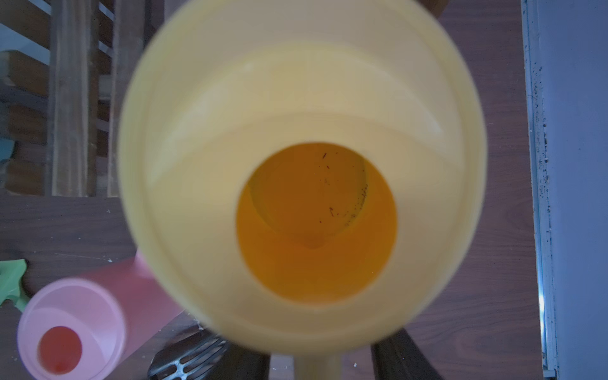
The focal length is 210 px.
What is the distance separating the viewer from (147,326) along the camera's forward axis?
0.226 metres

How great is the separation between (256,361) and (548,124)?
521 millimetres

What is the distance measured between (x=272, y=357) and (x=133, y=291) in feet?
0.683

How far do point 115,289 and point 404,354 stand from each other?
266mm

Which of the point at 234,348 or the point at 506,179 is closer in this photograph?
the point at 234,348

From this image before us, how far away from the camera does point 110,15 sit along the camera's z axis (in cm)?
17.5

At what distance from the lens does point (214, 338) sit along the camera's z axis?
1.015 feet

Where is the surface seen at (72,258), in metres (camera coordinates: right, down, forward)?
(-0.362, 0.093, 0.317)

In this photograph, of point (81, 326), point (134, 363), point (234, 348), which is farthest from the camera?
point (134, 363)

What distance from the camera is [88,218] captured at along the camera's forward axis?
0.321 metres

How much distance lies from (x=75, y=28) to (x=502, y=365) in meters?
0.598

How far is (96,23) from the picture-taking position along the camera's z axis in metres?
0.176

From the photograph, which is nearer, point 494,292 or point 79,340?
point 79,340

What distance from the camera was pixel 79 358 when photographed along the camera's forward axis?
0.648 feet

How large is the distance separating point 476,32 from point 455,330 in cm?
42.5

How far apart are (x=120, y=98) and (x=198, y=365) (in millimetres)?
322

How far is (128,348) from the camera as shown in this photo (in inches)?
8.03

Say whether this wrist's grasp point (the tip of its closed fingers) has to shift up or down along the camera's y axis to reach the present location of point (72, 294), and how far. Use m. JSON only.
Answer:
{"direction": "down", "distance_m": 0.036}

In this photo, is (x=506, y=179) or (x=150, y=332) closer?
(x=150, y=332)

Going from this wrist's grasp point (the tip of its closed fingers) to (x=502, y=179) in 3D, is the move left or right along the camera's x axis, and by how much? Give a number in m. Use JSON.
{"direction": "right", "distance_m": 0.285}

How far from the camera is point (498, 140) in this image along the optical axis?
0.328m

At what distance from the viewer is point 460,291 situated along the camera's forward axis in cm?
31.4

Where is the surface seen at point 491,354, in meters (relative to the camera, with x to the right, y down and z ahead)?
(0.256, 0.221, 0.308)

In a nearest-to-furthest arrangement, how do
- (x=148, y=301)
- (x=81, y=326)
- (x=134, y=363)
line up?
1. (x=81, y=326)
2. (x=148, y=301)
3. (x=134, y=363)

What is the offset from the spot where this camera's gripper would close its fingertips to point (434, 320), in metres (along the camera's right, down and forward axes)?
(0.175, 0.127, 0.218)

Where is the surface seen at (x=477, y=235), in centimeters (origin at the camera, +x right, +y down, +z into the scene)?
(24.1, 6.1, 31.7)

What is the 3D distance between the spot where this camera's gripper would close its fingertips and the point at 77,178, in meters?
0.212
